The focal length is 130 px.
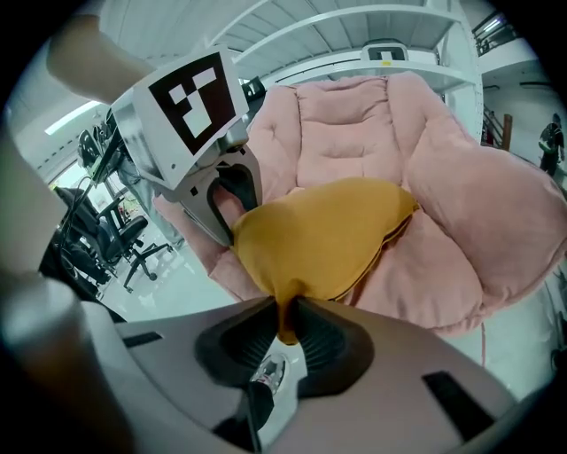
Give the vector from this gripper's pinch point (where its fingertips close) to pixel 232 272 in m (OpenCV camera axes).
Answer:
(-0.073, 0.012, 0.091)

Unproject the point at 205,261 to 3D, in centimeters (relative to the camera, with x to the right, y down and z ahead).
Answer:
(-13.0, 5.0, 20.2)

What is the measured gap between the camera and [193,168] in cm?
9.8

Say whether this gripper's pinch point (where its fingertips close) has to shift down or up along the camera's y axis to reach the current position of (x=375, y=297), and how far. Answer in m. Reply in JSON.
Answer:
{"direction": "down", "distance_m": 0.029}

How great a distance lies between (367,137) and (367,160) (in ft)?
0.292

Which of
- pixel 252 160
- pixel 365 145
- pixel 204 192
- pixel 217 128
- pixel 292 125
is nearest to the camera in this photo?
pixel 217 128

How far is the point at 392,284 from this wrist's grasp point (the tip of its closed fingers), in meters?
0.148

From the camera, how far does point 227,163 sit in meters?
0.128

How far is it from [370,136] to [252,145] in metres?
0.390

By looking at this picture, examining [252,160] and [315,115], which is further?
[315,115]

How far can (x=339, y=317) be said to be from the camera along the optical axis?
0.064m

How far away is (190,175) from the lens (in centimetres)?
10.0

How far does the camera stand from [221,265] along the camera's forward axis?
8.12 inches

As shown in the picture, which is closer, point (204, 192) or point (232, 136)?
point (232, 136)

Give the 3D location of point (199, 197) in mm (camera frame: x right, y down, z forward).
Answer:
(-81, -32, 114)

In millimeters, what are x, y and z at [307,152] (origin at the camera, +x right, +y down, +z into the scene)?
(87, -288, 443)

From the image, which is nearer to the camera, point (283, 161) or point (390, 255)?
point (390, 255)

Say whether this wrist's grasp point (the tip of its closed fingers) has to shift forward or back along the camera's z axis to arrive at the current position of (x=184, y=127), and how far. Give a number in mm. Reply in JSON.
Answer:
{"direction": "back", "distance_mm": 48}

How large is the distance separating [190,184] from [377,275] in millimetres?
235

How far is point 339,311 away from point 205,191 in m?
0.149

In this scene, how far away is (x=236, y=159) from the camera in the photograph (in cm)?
13.6

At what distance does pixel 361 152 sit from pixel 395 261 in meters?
0.399

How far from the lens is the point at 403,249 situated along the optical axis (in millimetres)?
163

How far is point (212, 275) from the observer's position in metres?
0.206

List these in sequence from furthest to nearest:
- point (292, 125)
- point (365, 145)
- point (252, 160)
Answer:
1. point (292, 125)
2. point (365, 145)
3. point (252, 160)

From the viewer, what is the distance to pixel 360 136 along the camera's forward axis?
0.372 m

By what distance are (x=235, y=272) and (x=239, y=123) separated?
19.0 centimetres
